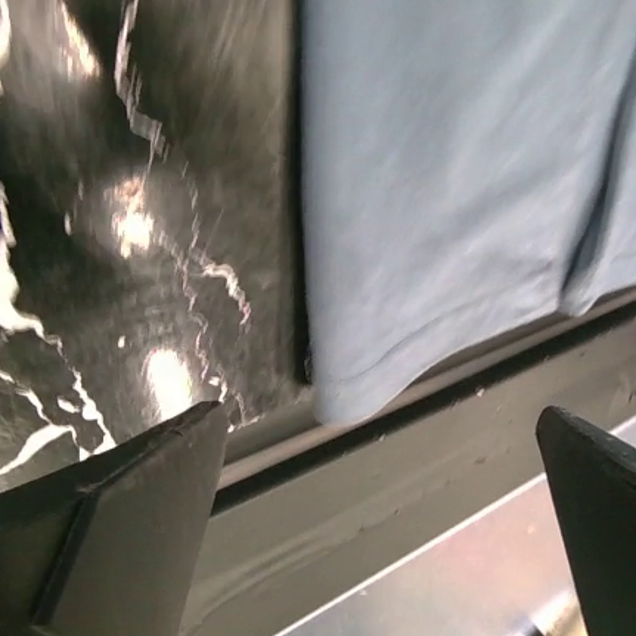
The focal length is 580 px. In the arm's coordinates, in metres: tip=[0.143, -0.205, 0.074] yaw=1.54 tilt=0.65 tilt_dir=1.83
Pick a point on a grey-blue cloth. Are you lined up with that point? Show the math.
Grey-blue cloth: at (526, 142)
Spot straight below the gripper: (271, 295)
Error right in the picture ≈ 0.102 m
Error up in the picture ≈ 0.032 m
Picture right, in the arm's axes = (cos(yaw), sin(yaw)) = (cos(1.54), sin(1.54)) = (0.031, 1.000)
Picture up, in the arm's axes = (-sin(yaw), cos(yaw)) = (-1.000, 0.031)
Move = error right × picture right + error up × picture up = 0.102 × (0.031, 1.000) + 0.032 × (-1.000, 0.031) = (-0.029, 0.103) m
Target = tip + move = (0.143, -0.205) + (-0.029, 0.103) = (0.114, -0.102) m
Distance to move = √((-0.029)² + 0.103²) = 0.107 m
Lined up (within 0.02 m)? 0.107 ≥ 0.02, so no
